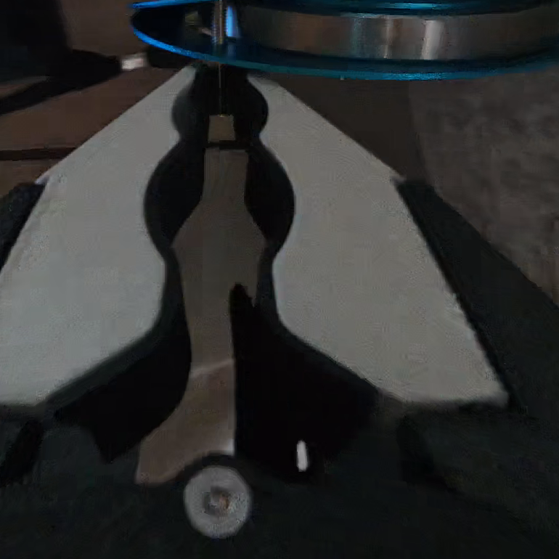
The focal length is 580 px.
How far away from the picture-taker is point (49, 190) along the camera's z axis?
0.294 ft

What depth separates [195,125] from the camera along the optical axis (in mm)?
116

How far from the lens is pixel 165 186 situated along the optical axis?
9.6 centimetres

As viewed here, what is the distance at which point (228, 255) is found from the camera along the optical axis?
1.063 ft

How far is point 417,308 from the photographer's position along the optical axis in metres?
0.079

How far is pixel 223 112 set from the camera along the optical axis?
136 mm

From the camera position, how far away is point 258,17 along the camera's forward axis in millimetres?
118

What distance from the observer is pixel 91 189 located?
0.090 m
